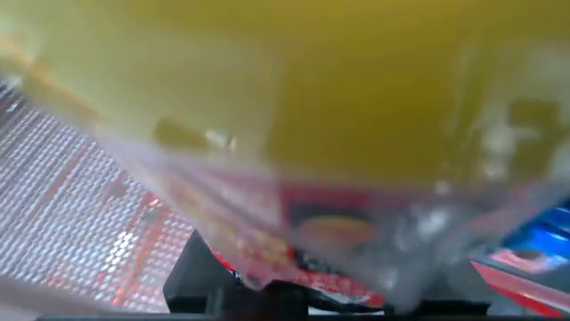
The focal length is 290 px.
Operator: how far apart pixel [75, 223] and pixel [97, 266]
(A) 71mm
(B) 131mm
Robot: (A)
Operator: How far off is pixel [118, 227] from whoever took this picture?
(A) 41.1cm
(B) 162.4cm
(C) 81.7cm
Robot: (A)
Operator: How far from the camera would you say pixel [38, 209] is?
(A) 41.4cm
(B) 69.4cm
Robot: (A)
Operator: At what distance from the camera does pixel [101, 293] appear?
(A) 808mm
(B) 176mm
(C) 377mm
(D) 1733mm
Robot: (C)
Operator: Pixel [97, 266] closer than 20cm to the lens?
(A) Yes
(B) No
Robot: (B)
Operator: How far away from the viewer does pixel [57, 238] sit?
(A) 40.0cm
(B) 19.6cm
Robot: (A)
